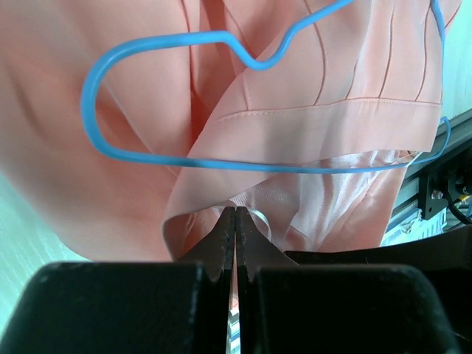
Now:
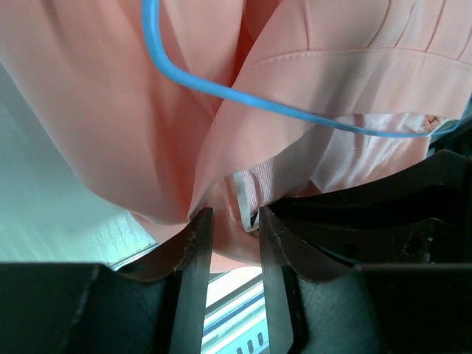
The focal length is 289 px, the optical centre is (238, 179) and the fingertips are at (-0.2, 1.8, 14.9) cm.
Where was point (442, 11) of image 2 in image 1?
[389, 63]
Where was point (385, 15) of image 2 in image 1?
[322, 79]
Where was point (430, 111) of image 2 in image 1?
[397, 147]
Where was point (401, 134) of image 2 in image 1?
[375, 168]
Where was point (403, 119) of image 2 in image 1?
[372, 156]
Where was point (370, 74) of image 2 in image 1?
[323, 125]
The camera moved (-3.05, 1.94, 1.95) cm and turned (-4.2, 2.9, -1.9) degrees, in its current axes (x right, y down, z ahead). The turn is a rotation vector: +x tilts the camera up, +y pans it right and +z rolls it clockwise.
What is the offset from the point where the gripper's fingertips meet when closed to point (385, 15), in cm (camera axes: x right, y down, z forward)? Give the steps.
Match in image 1: (322, 79)
Lens distortion: small
With the camera's turn undone = (322, 79) rotated by (4.2, -2.9, 1.9) degrees = (312, 59)
Shift in x = 312 − 385 = -73 px
Pixels from centre = 312 − 238 = 74 px
Depth = (focal length × move right − pixels from centre × move ahead) / shift = (289 × (-3.05) − 74 × 1.95) / (-73) = (-881.45 − 144.3) / (-73) = -1025.75 / (-73) = 14.1 cm
Right of the camera = (x − centre x) × depth / focal length = (385 − 238) × 14.1 / 289 = 7.2 cm
Down from the camera = (y − centre y) × depth / focal length = (15 − 179) × 14.1 / 289 = -8.0 cm
From the fingertips = (right, down, depth) − fingertips = (7.2, -8.0, 14.1) − (-0.2, 1.8, 14.9) = (7.4, -9.8, -0.8) cm
Would the fingertips close on that exact spot? no
